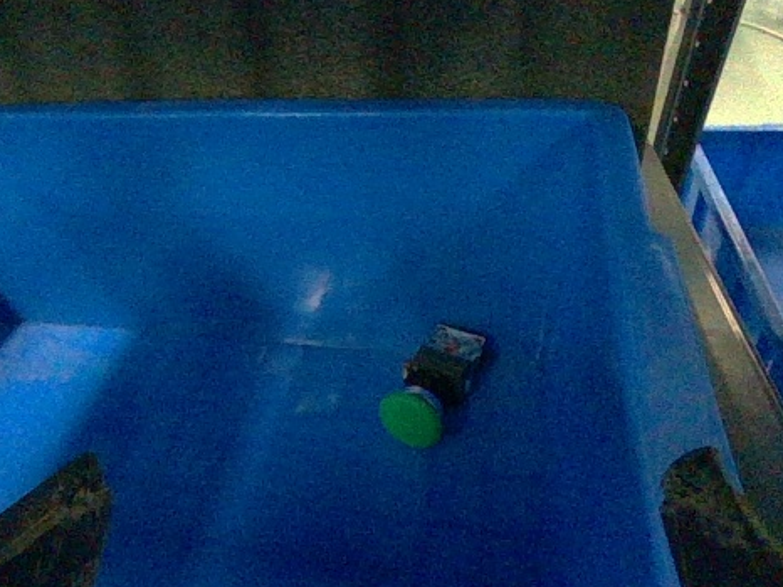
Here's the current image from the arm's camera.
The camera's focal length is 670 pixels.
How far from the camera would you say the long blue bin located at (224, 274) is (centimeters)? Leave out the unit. 41.3
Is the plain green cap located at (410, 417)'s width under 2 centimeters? no
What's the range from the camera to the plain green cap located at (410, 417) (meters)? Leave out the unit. 0.354
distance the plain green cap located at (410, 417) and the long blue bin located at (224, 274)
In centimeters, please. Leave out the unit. 14.7
